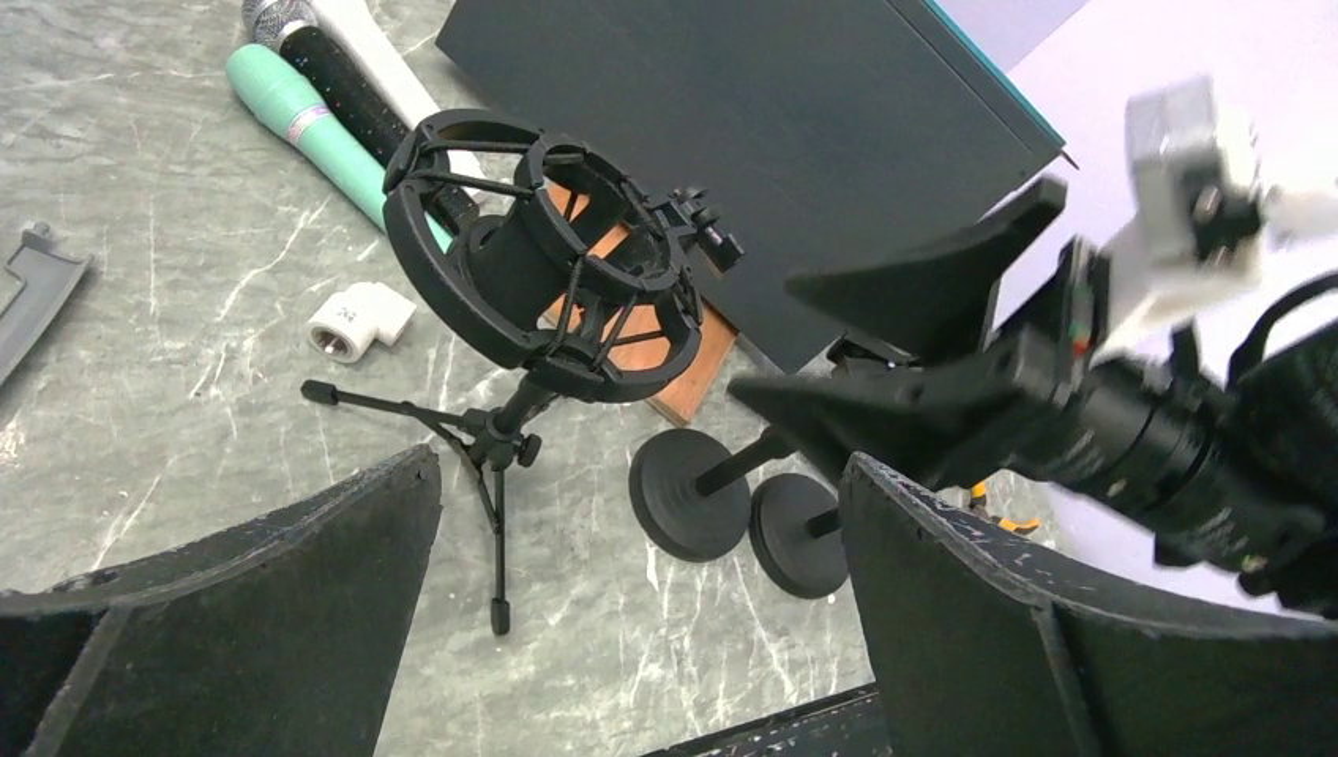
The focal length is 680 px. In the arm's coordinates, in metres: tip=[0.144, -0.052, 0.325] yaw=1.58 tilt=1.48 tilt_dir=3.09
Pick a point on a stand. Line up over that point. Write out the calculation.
Stand: pixel (499, 448)
Spot straight below the gripper: (348, 675)
Offset right in the image ≈ 0.044 m
Offset up in the image ≈ 0.126 m
Image right, in the arm's axes = (cos(yaw), sin(yaw)) = (cos(1.58), sin(1.58)) = (-0.009, 1.000)
Image up, in the arm's axes = (-sin(yaw), cos(yaw)) = (-1.000, -0.009)
Move = offset right · image right + offset up · image up = 0.044 · (-0.009, 1.000) + 0.126 · (-1.000, -0.009) = (-0.126, 0.043) m
Target = tip + move = (0.144, -0.052) + (-0.126, 0.043) = (0.018, -0.009) m
Length of the move = √((-0.126)² + 0.043²) = 0.133 m
Lined up already (within 0.02 m)? 0.133 ≥ 0.02, so no
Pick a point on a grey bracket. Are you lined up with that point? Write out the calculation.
Grey bracket: pixel (48, 272)
Spot straight below the gripper: (348, 675)
Offset right in the image ≈ -0.211 m
Offset up in the image ≈ 0.191 m
Image right, in the arm's axes = (cos(yaw), sin(yaw)) = (cos(1.58), sin(1.58)) = (-0.009, 1.000)
Image up, in the arm's axes = (-sin(yaw), cos(yaw)) = (-1.000, -0.009)
Move = offset right · image right + offset up · image up = -0.211 · (-0.009, 1.000) + 0.191 · (-1.000, -0.009) = (-0.189, -0.213) m
Target = tip + move = (0.144, -0.052) + (-0.189, -0.213) = (-0.045, -0.265) m
Length of the move = √((-0.189)² + (-0.213)²) = 0.285 m
Lined up (within 0.02 m)? 0.285 ≥ 0.02, so no
